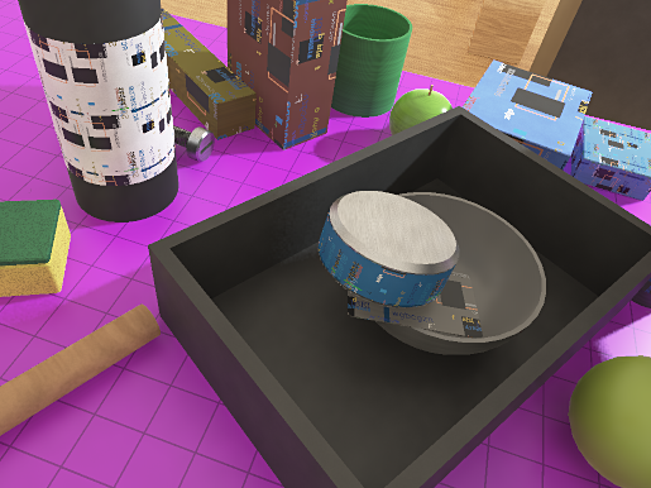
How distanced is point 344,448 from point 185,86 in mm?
386

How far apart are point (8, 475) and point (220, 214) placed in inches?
7.64

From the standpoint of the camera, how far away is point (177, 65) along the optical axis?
0.53 meters

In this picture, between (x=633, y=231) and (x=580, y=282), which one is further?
(x=580, y=282)

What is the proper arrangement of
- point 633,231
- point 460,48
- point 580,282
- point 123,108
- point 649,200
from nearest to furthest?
point 123,108 < point 633,231 < point 580,282 < point 649,200 < point 460,48

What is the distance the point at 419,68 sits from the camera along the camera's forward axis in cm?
236.5

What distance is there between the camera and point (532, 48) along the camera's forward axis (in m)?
2.63

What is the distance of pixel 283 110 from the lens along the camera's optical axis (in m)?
0.49

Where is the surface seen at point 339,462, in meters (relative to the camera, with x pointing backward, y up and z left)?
(-0.247, -0.101, -0.006)

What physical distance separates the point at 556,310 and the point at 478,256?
0.07 metres

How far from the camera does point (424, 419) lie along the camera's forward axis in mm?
346

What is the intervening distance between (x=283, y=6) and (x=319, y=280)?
0.22 metres

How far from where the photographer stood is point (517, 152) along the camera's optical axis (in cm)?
43.9

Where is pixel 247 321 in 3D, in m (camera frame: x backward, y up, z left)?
(-0.378, -0.056, 0.056)

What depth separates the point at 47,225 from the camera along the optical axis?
1.206 feet

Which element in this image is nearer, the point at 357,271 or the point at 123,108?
the point at 357,271

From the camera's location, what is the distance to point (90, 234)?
0.42m
